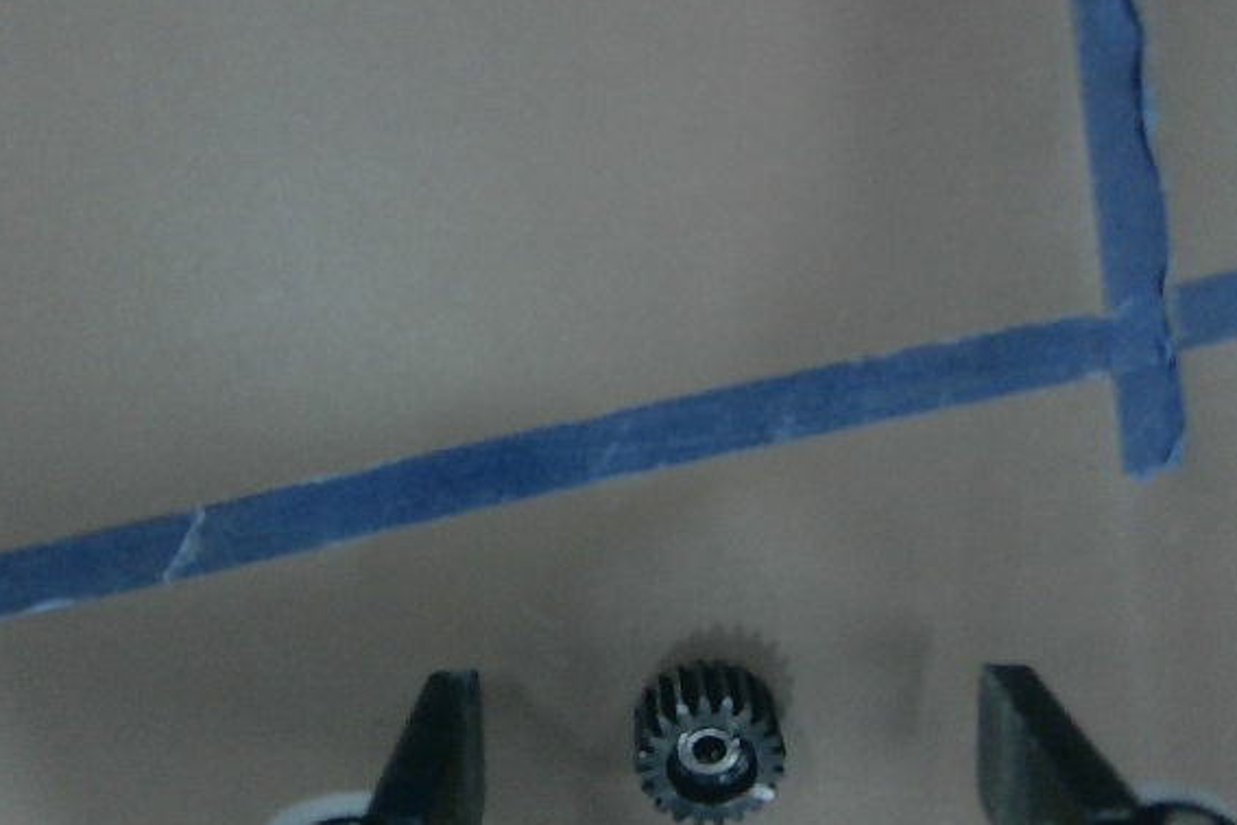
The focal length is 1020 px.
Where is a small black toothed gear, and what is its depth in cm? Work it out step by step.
Location: (712, 754)
Edges: (635, 744), (782, 744)
Span in the image = 782 - 635 = 147 px
Actual span ~ 2.4 cm
Distance = focal length * actual span / span in the image = 1020 * 2.4 / 147 = 16.7 cm
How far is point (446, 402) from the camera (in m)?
0.152
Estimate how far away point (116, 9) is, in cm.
13.4
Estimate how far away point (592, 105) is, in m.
0.139
